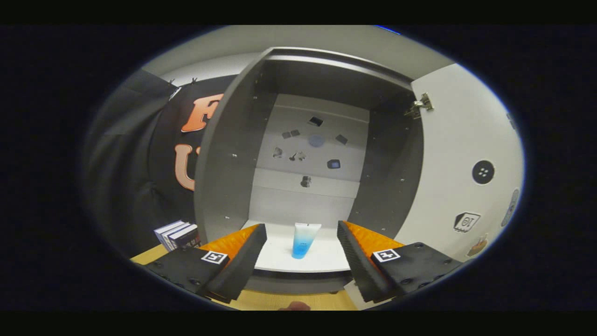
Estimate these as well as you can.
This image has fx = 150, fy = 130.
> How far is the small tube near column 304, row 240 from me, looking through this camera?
30.5 cm.
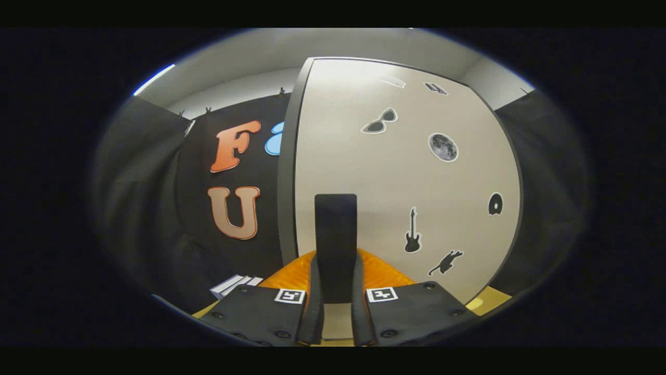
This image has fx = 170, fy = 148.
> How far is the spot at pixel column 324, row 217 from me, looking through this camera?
12.5 cm.
